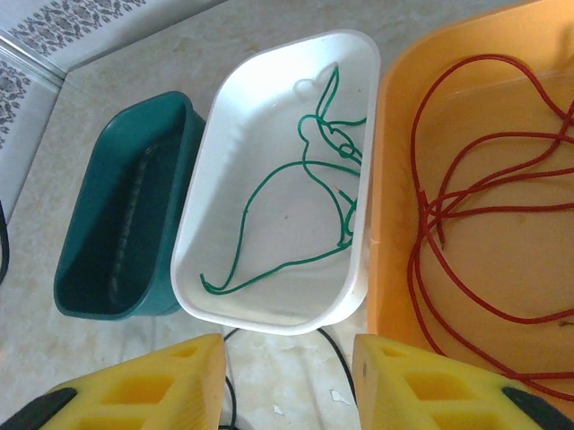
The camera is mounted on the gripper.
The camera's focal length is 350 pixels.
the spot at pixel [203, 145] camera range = 13 inches
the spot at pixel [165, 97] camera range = 15 inches
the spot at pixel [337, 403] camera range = 10 inches
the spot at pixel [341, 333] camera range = 11 inches
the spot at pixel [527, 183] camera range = 9 inches
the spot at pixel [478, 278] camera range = 9 inches
